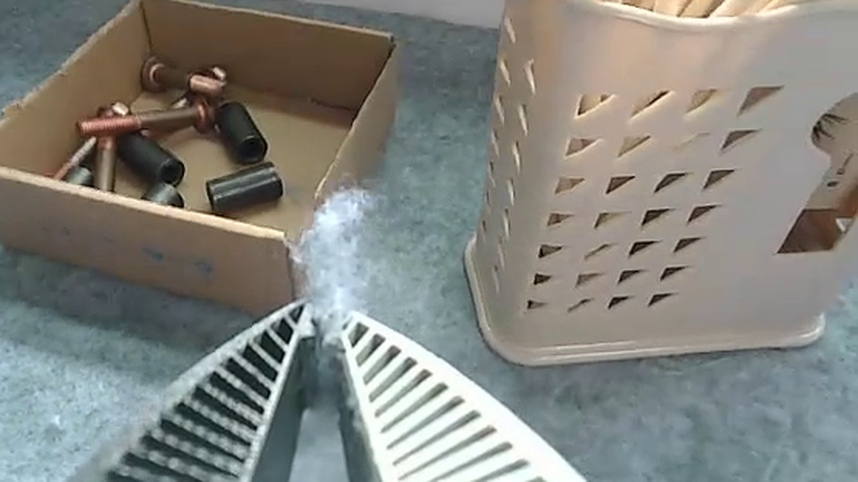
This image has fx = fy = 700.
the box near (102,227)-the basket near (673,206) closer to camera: the basket
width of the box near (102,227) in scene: 6.4 inches
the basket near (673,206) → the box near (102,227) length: 8.6 inches
